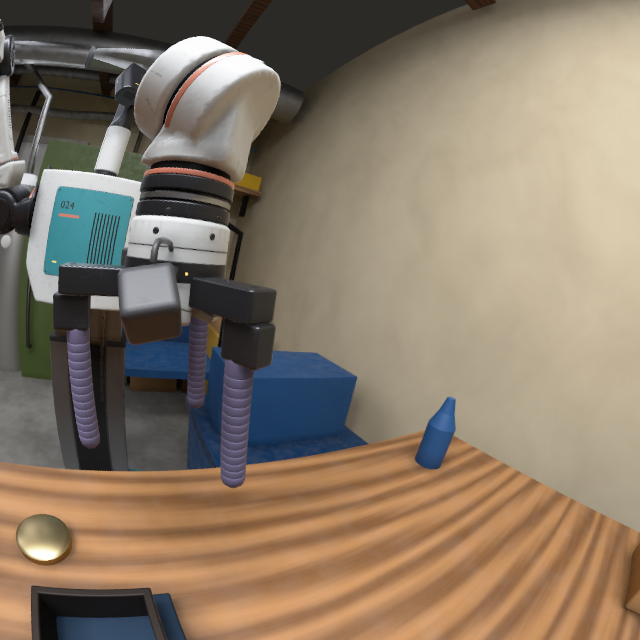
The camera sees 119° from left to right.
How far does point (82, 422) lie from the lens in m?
0.162

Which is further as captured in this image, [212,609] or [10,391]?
[10,391]

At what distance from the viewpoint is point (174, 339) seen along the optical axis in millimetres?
2090

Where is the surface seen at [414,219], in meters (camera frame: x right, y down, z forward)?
(0.435, -0.463, 1.322)

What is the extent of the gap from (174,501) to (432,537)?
1.204 feet

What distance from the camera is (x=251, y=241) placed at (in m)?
2.984

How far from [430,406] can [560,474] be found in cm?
59.3

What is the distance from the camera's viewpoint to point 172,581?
20.9 centimetres

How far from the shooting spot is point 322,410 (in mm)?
1272

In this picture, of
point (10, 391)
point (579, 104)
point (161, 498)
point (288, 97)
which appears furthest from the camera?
point (288, 97)

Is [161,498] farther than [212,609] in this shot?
Yes

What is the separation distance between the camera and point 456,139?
44.36 inches

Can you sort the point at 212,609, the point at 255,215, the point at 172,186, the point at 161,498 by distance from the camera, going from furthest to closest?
the point at 255,215 > the point at 161,498 > the point at 212,609 > the point at 172,186

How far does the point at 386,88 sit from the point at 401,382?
1737 mm

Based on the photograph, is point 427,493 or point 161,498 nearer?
point 161,498

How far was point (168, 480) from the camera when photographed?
1.201ft

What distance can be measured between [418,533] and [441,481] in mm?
172

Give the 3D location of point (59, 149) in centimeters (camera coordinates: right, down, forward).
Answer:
(-192.1, -125.7, 144.1)

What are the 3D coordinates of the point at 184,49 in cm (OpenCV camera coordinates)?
(-8.2, -16.3, 12.2)

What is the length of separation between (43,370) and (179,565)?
2542mm

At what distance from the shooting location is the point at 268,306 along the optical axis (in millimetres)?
160

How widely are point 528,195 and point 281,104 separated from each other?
2.205 m

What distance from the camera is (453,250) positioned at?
1.143 metres
